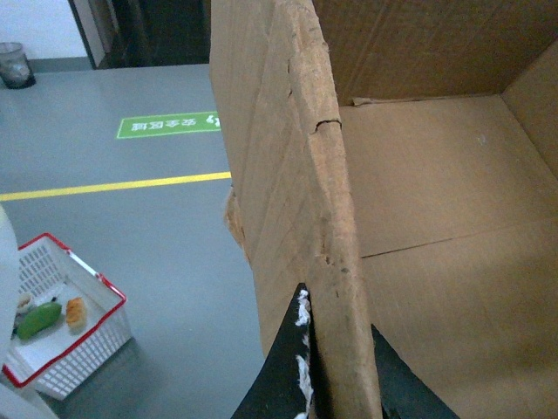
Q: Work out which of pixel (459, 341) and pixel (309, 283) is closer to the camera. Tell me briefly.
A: I'd say pixel (309, 283).
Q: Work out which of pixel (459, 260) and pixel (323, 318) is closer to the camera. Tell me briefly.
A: I'd say pixel (323, 318).
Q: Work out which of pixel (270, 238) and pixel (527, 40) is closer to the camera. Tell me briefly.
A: I'd say pixel (270, 238).
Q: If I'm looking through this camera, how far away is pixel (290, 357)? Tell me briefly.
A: Somewhere near 66 millimeters.
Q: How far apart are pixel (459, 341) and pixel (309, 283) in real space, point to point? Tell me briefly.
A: Roughly 217 millimeters in a straight line.
